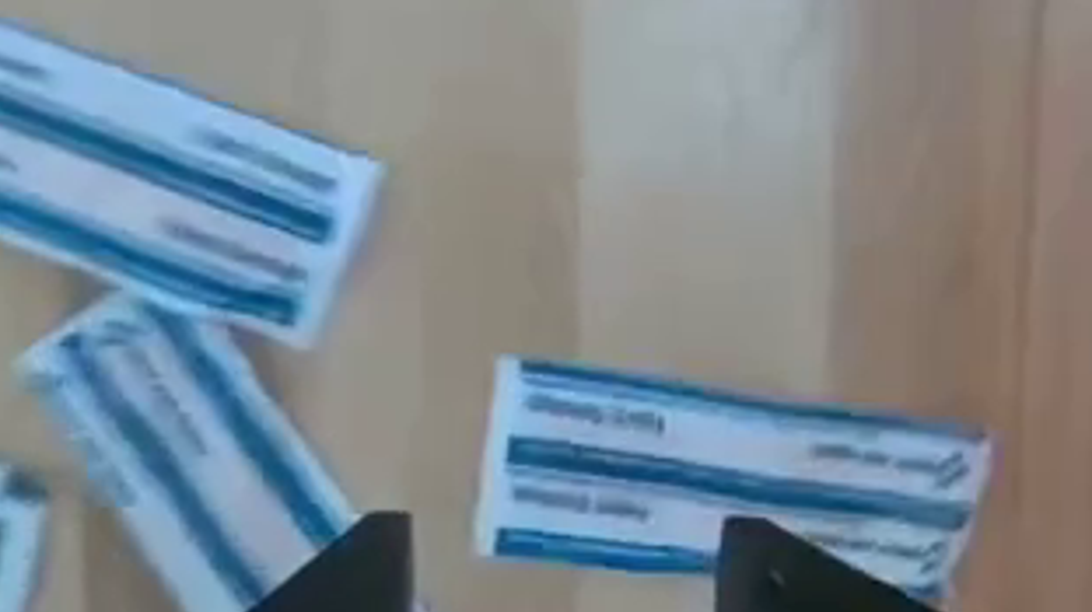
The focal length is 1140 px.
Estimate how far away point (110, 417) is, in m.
0.190
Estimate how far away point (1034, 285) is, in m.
0.194
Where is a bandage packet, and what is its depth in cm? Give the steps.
Position in the image: (89, 166)
Opposite edges: (59, 261), (132, 72)
Size in the image = sqrt((132 - 59)^2 + (261 - 72)^2) = 203 px
Physical size: about 3.3 cm
Depth = focal length * physical size / size in the image = 1140 * 3.3 / 203 = 18.5 cm
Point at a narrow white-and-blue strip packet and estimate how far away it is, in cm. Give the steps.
Position in the image: (204, 466)
Opposite edges: (106, 503), (263, 391)
Size in the image = sqrt((263 - 106)^2 + (503 - 391)^2) = 193 px
Physical size: about 3.3 cm
Depth = focal length * physical size / size in the image = 1140 * 3.3 / 193 = 19.5 cm
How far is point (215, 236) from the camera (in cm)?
18.8
